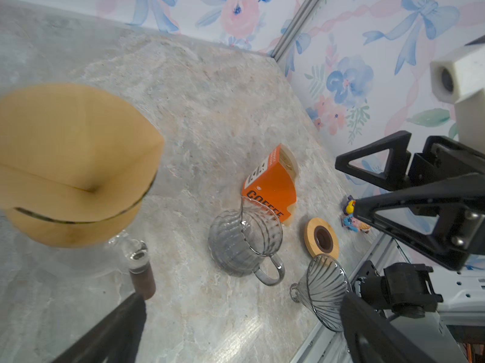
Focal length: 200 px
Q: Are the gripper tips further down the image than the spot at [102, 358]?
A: no
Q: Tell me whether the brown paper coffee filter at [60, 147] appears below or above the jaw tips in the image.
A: above
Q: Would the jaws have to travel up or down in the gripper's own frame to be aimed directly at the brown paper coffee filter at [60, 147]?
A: up
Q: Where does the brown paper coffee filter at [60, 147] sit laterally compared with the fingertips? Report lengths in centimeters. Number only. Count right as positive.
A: -14.0
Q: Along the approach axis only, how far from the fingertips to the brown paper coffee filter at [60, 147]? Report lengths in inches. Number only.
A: 3.6
